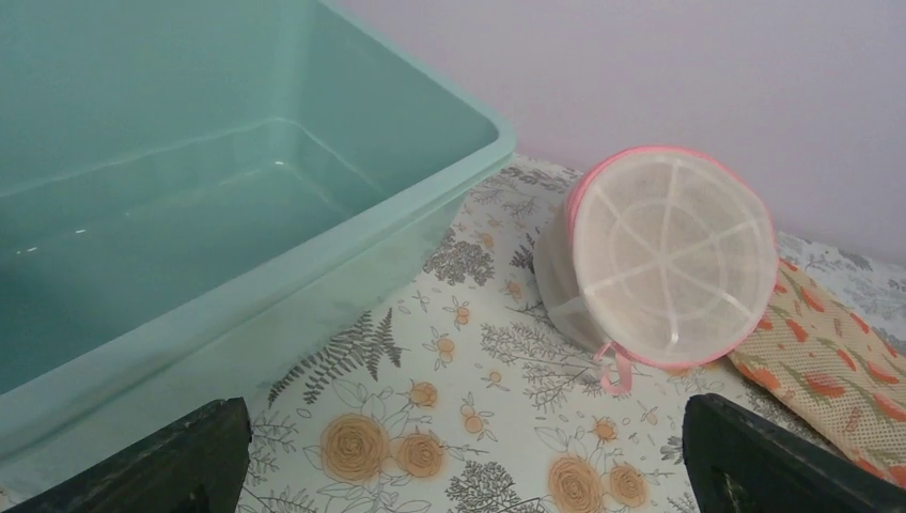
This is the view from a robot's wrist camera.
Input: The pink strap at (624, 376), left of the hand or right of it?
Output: right
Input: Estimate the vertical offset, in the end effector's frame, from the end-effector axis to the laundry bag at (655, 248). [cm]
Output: 6.1 down
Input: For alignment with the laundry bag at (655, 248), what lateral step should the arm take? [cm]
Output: 13.6 to the right
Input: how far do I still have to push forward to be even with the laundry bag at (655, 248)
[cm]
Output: 22.6
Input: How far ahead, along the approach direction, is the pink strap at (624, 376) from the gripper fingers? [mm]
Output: 220
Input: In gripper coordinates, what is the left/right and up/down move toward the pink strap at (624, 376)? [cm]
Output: 12.9 to the right, 16.9 down
